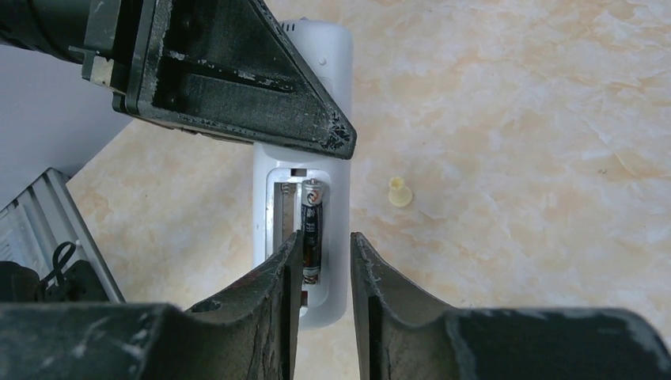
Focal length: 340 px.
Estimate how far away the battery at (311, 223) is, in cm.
15.0
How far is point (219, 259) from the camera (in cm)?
39.1
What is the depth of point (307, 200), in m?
0.149
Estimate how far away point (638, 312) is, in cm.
26.1
